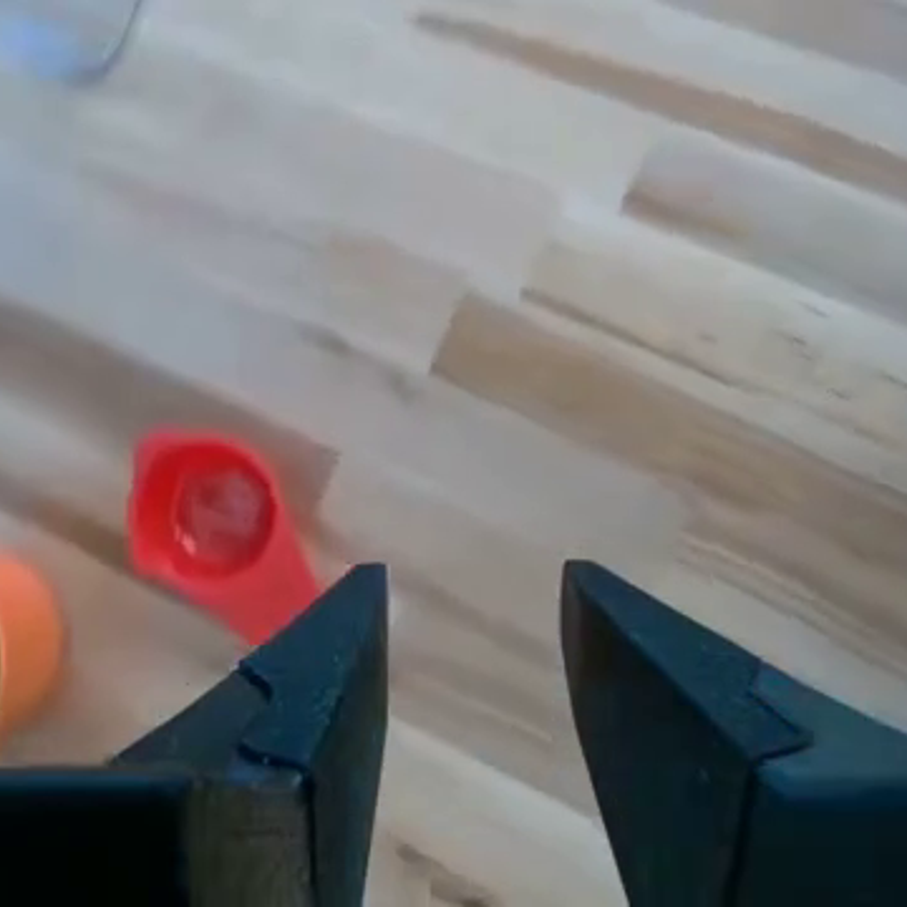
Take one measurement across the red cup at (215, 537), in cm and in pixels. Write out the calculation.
Actual span ≈ 6.2 cm
Edges: (179, 594), (264, 462)
Apparent span = √((264 - 179)² + (594 - 462)²) = 157 px
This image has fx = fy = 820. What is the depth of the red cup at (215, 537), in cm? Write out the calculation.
Distance = focal length · actual span / apparent span = 820 · 6.2 / 157 = 32.4 cm
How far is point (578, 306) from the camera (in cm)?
33.1
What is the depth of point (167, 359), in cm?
35.8
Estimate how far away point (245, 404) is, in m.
0.351
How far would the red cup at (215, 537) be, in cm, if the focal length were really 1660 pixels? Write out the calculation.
Distance = focal length · actual span / apparent span = 1660 · 6.2 / 157 = 65.6 cm
